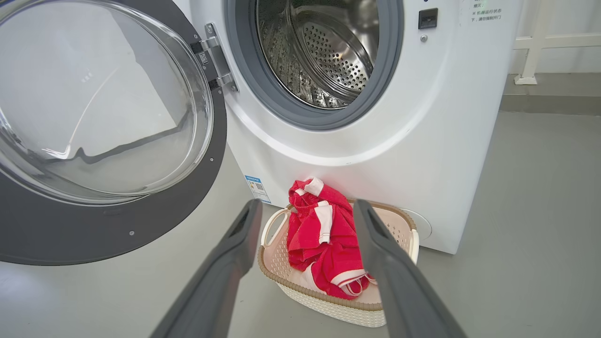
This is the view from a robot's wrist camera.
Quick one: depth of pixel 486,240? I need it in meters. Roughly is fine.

0.50 m

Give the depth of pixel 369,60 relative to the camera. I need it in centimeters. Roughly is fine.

66 cm

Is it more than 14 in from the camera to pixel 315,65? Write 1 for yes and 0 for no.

1

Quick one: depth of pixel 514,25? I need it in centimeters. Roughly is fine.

23 cm

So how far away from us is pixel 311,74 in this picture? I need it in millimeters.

736 mm

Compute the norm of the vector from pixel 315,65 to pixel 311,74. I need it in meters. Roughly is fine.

0.03 m

